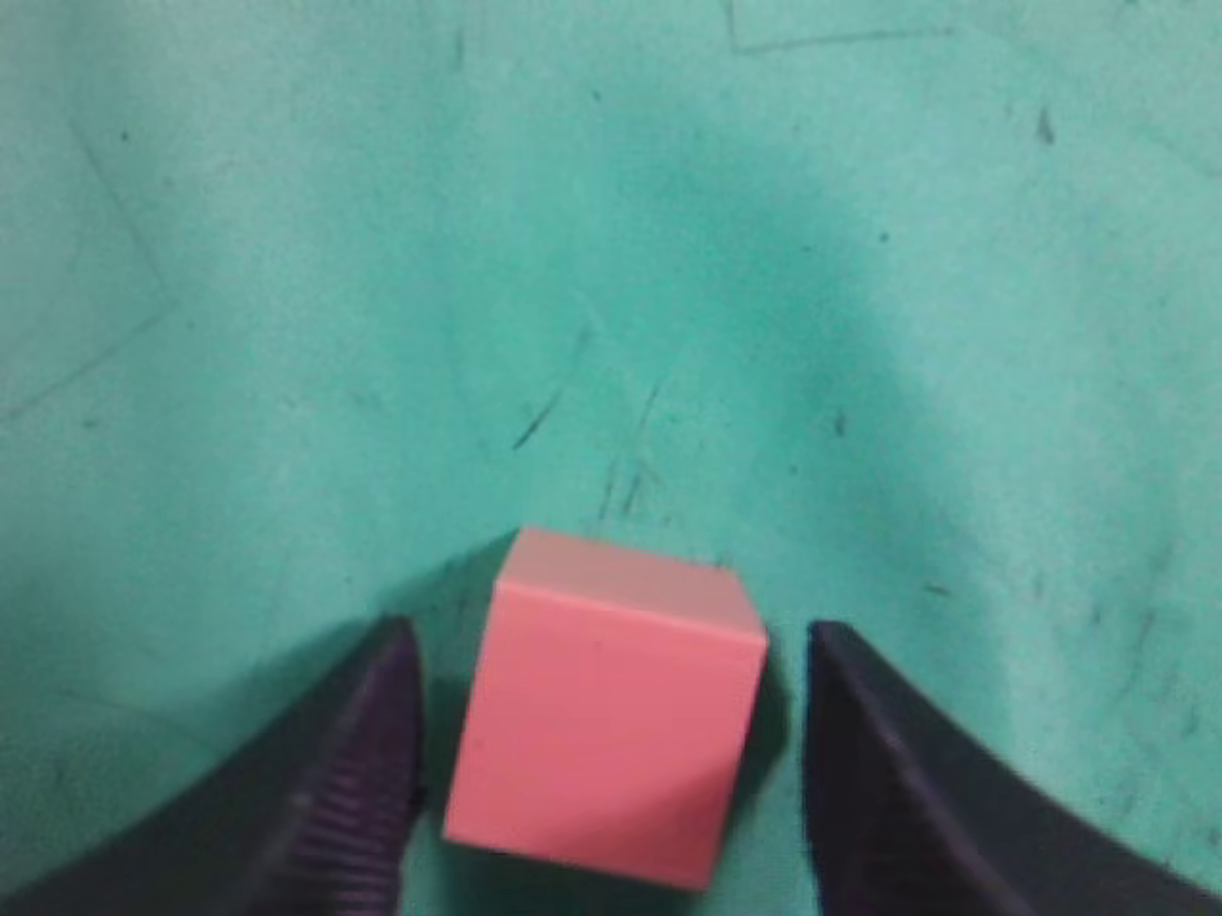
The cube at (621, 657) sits 4 inches from the camera.
